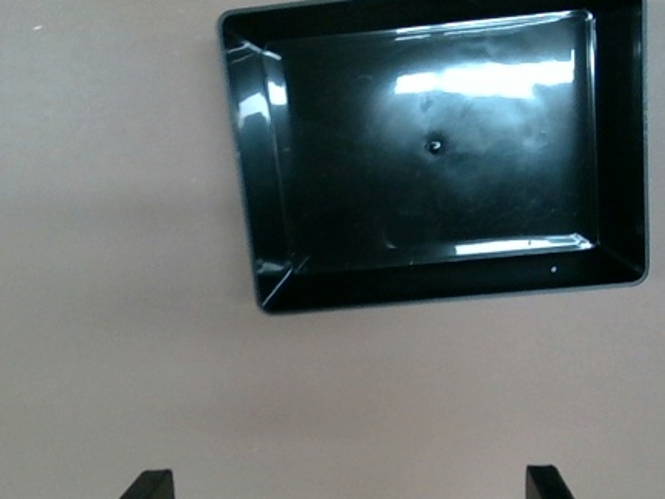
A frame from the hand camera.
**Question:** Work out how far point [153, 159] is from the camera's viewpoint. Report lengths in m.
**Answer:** Approximately 0.598 meters.

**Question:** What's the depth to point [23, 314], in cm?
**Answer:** Its depth is about 64.8 centimeters.

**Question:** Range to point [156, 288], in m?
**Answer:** Maybe 0.624 meters.

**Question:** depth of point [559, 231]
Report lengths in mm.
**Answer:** The depth is 557 millimeters.

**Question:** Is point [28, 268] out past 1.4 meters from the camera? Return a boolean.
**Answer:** false

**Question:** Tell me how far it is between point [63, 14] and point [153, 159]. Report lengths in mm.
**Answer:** About 153 millimeters apart.

